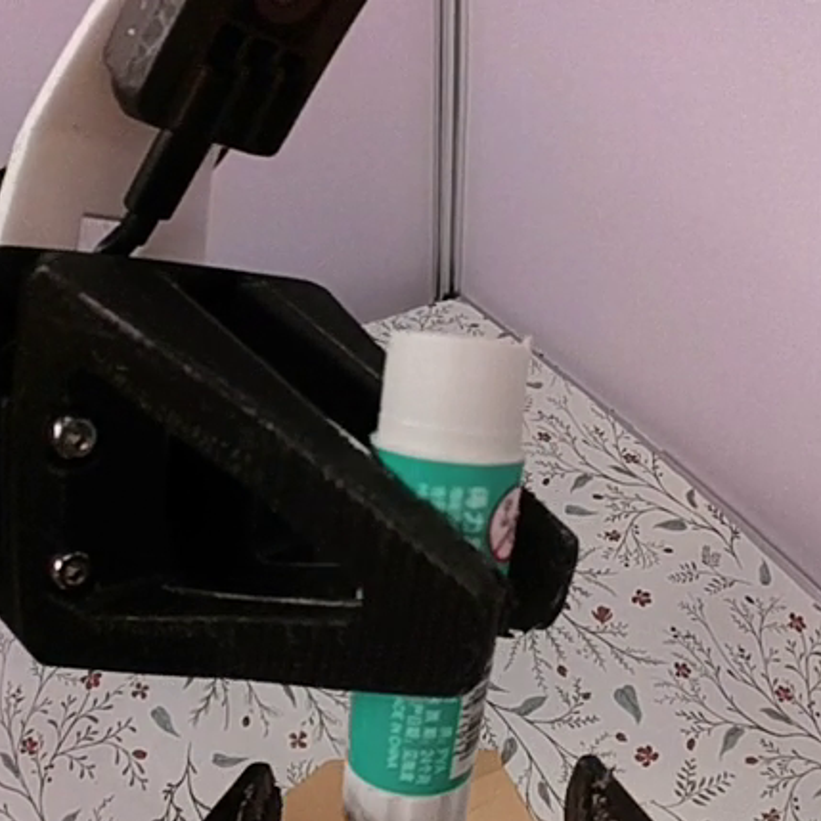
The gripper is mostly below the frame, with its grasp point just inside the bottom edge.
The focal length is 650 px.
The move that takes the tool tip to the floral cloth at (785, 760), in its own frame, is 28 cm right, 29 cm down and 20 cm forward.
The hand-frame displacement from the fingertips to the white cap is 0 cm right, 6 cm up and 1 cm forward.
